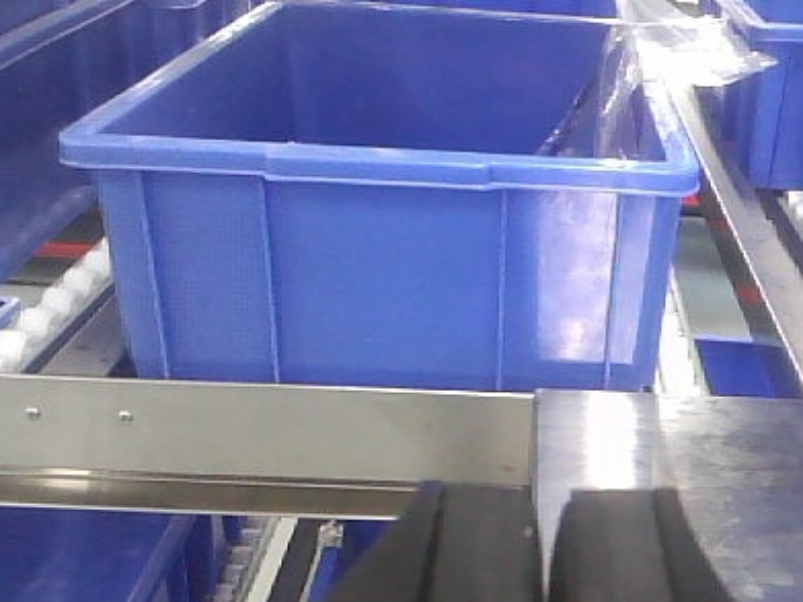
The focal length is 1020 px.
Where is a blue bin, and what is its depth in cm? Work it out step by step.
Location: (335, 206)
Edges: (99, 184), (678, 205)
Span in pixels = √((678 − 99)² + (205 − 184)²) = 579 px
Actual span ≈ 32.0 cm
Depth = focal length × actual span / span in pixels = 1020 × 32.0 / 579 = 56.4 cm
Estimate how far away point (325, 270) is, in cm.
58.5
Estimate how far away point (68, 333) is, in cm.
73.8
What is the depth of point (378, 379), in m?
0.621
